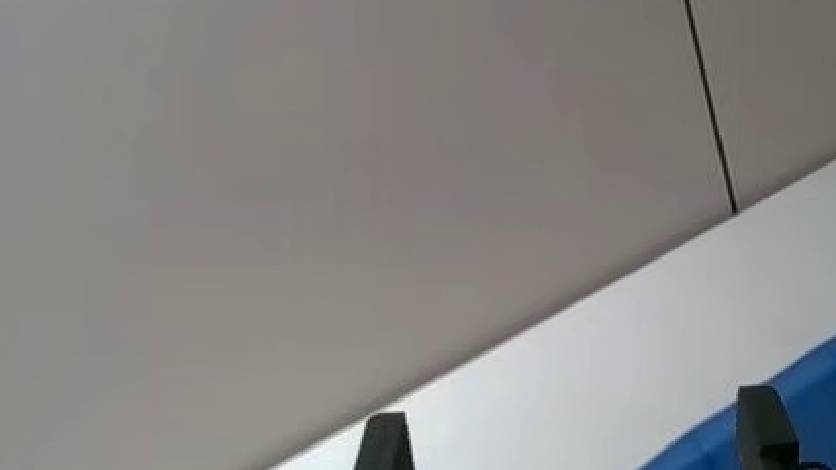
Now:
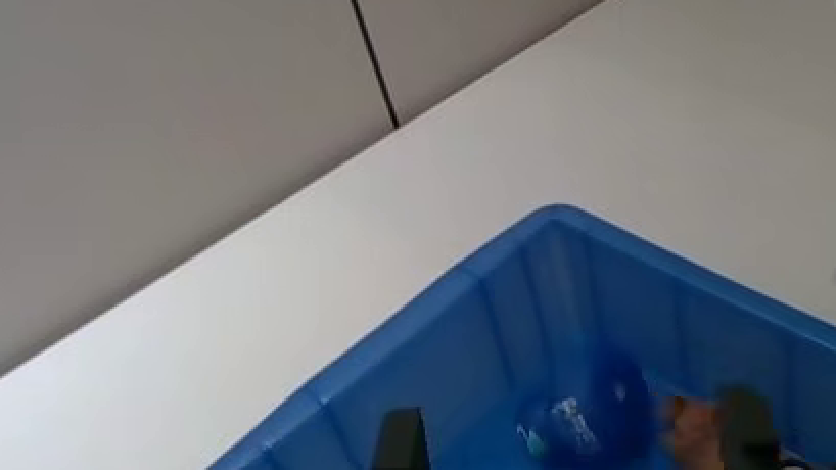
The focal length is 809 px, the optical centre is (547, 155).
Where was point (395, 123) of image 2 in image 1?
[734, 208]
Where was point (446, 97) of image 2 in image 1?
[783, 185]
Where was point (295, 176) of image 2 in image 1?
[646, 249]
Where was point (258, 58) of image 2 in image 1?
[627, 144]
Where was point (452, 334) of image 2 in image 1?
[814, 409]
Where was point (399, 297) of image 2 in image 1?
[745, 369]
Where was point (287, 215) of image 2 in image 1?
[640, 283]
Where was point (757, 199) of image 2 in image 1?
out of view
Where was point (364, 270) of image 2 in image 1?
[712, 341]
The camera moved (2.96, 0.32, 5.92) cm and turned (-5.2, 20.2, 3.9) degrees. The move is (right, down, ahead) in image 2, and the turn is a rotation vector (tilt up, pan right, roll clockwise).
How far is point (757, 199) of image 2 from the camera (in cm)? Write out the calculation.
Same point in image 1: out of view, so can't triangulate
Depth by eye: about 43.0 cm
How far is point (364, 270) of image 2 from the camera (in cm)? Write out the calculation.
Same point in image 1: (712, 341)
Lens distortion: small
With the camera's turn undone = (712, 341) rotated by (5.2, -20.2, -3.9) degrees = (433, 261)
Parallax in x = 433 - 364 = 69 px
Pixels from centre = 433 - 547 = -114 px
Depth = (focal length * move right - pixels from centre * move ahead) / parallax = (809 * 2.96 - (-114) * 5.92) / 69 = (2394.64 - (-674.88)) / 69 = 3069.52 / 69 = 44.5 cm
